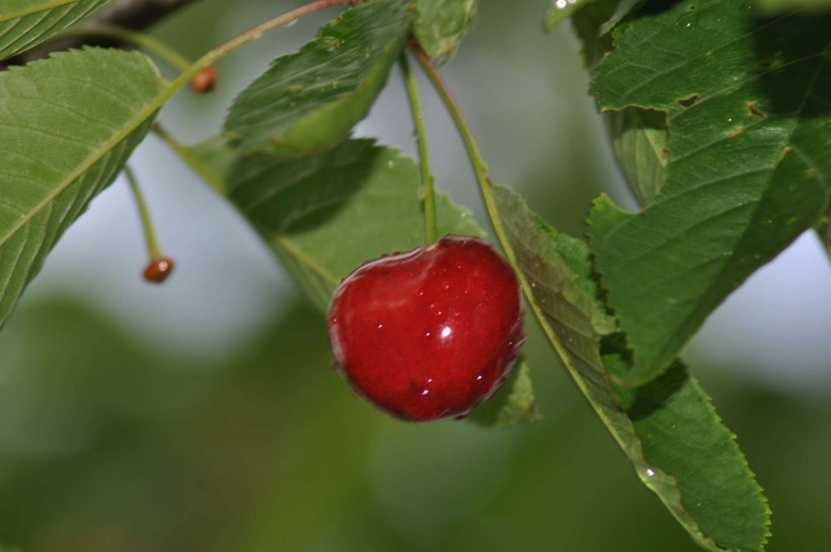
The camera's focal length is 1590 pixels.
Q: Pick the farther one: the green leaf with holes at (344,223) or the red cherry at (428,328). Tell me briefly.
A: The green leaf with holes sits farther back.
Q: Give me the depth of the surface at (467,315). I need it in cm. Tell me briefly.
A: It's 15.8 centimetres away.
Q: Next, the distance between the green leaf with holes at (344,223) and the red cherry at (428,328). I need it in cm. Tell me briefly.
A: My estimate is 4.5 centimetres.
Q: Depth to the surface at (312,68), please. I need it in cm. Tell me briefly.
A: 15.0 centimetres from the camera.
